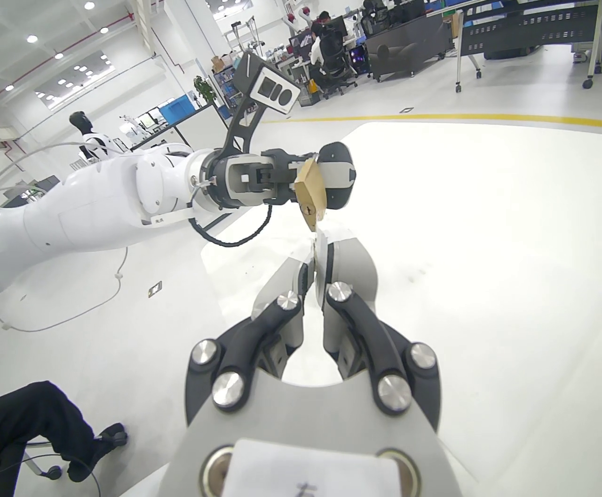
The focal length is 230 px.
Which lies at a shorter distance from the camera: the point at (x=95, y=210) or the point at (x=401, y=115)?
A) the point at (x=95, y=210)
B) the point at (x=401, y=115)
A)
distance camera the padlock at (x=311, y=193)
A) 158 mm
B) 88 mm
A)
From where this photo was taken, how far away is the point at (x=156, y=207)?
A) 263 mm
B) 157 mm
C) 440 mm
A)
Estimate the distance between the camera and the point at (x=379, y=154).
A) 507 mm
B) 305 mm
A)
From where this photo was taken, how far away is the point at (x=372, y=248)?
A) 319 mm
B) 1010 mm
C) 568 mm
A)
